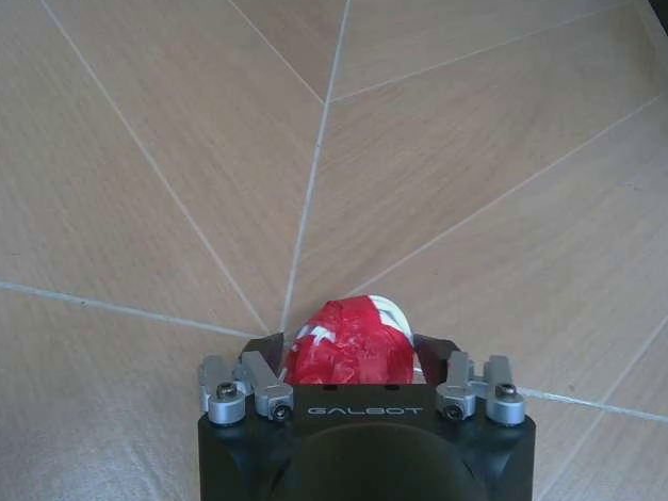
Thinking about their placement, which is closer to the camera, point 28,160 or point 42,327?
point 42,327

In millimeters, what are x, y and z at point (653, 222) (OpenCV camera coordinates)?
(279, -25, 363)

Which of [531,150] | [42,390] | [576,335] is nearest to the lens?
[42,390]

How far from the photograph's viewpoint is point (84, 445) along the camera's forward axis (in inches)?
7.35

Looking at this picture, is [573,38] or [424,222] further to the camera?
[573,38]

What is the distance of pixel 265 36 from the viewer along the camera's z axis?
0.358m

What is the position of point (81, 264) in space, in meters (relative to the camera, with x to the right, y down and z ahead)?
(-0.138, 0.008, 0.225)

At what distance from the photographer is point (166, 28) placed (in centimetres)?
33.3

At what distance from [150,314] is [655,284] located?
0.365 meters

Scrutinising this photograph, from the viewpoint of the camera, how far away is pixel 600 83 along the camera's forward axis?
1.508 feet

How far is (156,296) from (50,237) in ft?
0.224

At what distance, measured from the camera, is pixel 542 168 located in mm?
361

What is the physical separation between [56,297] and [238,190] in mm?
120

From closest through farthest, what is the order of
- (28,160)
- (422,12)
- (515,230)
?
1. (28,160)
2. (515,230)
3. (422,12)

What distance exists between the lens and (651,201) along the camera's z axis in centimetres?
37.6

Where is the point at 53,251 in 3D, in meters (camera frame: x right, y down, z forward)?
(-0.153, 0.000, 0.225)

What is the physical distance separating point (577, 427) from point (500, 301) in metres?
0.086

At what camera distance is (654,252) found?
1.125 feet

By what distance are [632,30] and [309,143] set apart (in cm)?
52.1

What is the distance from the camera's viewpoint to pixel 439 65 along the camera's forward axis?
400 mm

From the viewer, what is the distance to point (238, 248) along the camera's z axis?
0.829 ft

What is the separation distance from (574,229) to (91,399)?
13.76 inches

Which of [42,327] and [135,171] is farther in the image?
[135,171]
